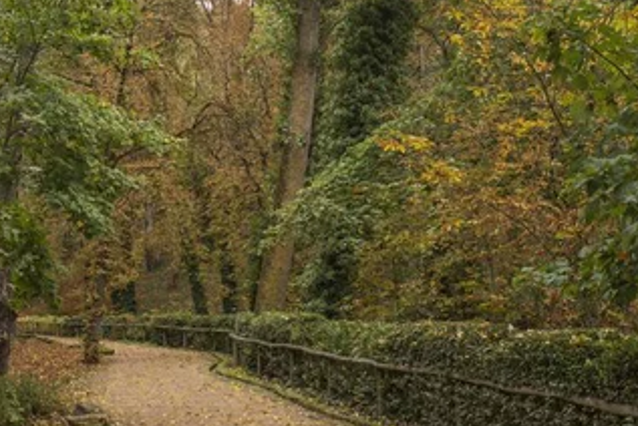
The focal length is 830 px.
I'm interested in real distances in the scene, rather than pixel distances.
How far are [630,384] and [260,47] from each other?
1904 cm

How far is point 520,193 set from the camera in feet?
40.8

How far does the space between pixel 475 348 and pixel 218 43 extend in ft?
60.3

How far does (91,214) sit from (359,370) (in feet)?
15.4

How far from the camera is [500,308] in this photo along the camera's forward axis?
12.8 m

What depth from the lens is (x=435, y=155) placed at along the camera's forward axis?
1561 cm

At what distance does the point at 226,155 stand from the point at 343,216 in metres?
10.1

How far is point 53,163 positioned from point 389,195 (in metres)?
6.85

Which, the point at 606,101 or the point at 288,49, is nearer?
the point at 606,101

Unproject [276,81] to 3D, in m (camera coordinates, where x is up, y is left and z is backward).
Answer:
(4.20, 1.38, -26.64)

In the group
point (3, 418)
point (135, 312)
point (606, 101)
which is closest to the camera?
point (606, 101)

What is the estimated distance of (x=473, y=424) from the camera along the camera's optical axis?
9.66 metres

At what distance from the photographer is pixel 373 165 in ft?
58.3

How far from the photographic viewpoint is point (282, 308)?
20.6m

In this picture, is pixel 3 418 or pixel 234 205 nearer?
pixel 3 418

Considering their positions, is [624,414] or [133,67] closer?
[624,414]

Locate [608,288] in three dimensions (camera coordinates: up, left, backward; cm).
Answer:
(-39, -147, -446)

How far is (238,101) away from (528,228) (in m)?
15.1

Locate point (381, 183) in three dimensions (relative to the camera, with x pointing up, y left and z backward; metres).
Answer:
(0.59, -1.24, -17.22)

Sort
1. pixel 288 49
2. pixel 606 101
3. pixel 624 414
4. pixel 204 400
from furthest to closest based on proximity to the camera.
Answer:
pixel 288 49, pixel 204 400, pixel 624 414, pixel 606 101

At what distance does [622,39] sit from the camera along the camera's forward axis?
476 cm

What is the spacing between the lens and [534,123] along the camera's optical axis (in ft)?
39.0

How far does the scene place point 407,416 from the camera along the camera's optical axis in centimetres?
1127
